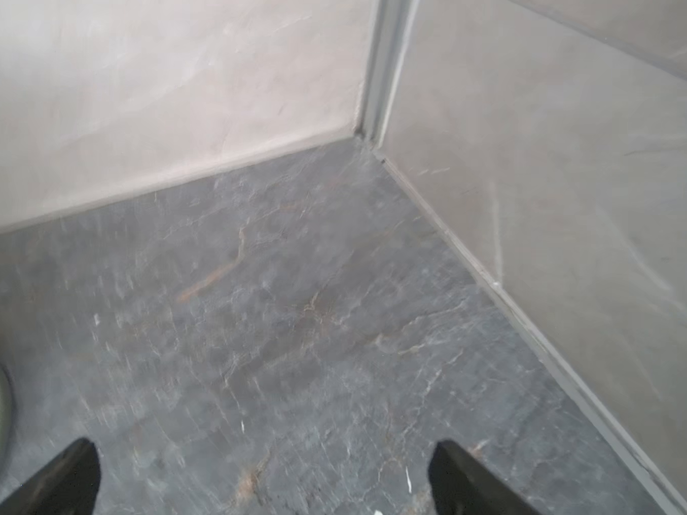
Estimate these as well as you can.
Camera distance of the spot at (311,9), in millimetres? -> Looks like 384 millimetres.
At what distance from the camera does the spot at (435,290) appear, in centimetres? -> 37 centimetres or so.
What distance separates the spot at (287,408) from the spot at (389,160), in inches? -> About 15 inches apart.
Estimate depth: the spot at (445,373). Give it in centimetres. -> Its depth is about 32 centimetres.
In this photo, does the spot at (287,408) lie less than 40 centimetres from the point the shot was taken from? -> Yes
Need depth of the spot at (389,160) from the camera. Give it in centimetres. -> It's 53 centimetres away.
